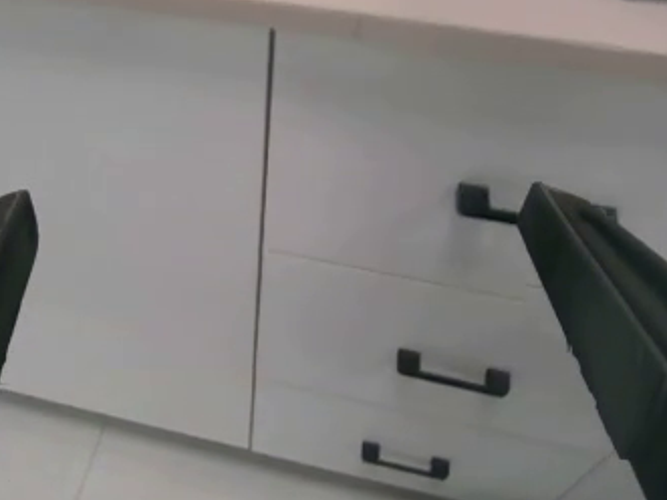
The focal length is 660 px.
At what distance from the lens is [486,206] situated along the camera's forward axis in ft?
1.505

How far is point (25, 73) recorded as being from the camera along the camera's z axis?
41.2 centimetres

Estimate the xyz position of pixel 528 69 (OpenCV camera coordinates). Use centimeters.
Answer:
(10.3, -9.8, 37.5)

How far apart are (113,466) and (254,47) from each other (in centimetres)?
74.0

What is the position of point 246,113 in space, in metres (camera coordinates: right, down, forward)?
(-0.057, -0.088, 0.422)

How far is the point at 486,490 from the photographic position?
2.796ft

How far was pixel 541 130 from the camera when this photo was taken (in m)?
0.408

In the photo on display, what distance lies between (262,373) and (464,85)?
0.418m

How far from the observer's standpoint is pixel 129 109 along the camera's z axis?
0.429 metres

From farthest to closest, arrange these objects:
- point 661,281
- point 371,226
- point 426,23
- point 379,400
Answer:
1. point 379,400
2. point 371,226
3. point 426,23
4. point 661,281

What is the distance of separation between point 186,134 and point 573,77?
237 mm

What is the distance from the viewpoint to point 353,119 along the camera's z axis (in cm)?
41.7

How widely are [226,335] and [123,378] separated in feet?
0.644

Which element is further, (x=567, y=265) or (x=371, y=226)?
(x=371, y=226)

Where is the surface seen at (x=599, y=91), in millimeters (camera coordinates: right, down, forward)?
(142, -87, 383)

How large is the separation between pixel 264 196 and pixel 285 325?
0.569ft

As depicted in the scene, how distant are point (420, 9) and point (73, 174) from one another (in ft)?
0.929

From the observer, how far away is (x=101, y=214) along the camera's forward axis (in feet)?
1.718

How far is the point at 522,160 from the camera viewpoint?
42.8cm

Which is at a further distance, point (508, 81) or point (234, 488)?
point (234, 488)

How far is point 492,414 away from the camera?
69.6 centimetres

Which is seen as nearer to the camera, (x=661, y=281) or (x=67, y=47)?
(x=661, y=281)

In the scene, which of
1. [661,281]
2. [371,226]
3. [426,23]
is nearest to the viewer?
[661,281]
